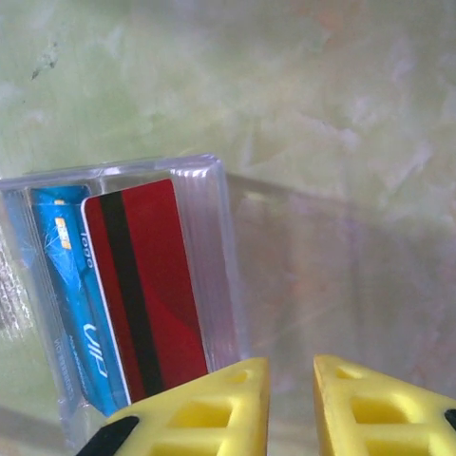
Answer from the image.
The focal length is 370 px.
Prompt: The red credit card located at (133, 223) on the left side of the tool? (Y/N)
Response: Y

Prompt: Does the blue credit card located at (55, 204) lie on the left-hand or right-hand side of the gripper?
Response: left

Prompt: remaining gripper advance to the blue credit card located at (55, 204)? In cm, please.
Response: 4.7

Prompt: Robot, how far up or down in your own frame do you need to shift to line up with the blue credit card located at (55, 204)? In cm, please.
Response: up: 2.7

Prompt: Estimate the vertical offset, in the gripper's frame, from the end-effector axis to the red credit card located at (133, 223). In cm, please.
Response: up: 2.5

